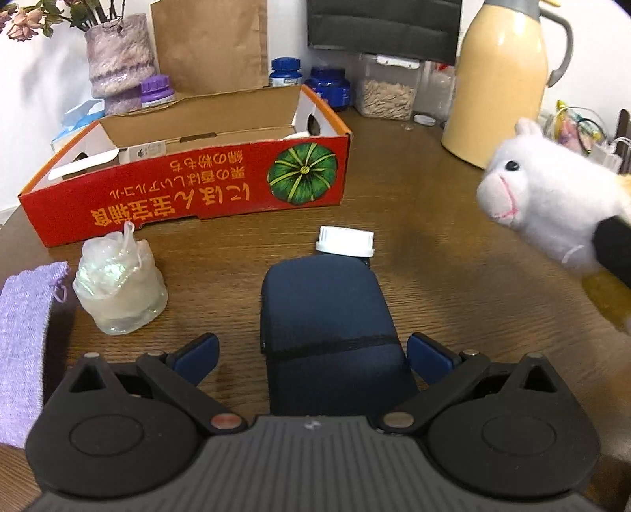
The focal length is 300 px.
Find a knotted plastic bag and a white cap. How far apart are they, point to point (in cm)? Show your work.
Knotted plastic bag: pixel (119, 285), depth ≈ 13.2 cm
White cap: pixel (336, 240), depth ≈ 20.6 cm
Difference across the image ≈ 12.3 cm
Depth difference = 20.6 − 13.2 = 7.4 cm
Straight-line distance = √(difference across the image² + depth difference²) = √(12.3² + 7.4²) = 14.4 cm
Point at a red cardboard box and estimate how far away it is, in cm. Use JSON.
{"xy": [244, 151], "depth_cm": 20.8}
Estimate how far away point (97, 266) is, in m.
0.13
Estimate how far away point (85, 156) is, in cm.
28.5
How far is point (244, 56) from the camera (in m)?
0.40
